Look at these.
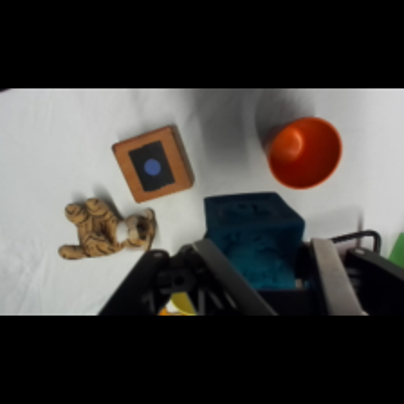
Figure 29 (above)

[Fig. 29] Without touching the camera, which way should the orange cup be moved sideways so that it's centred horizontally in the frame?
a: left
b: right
a
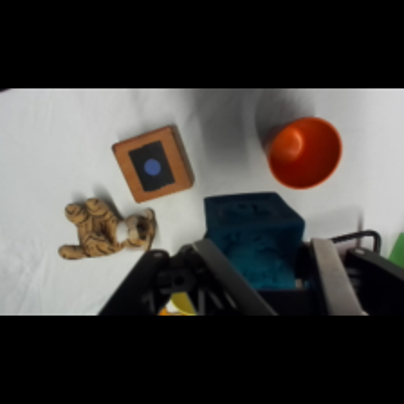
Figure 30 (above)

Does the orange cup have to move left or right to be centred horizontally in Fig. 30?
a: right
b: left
b
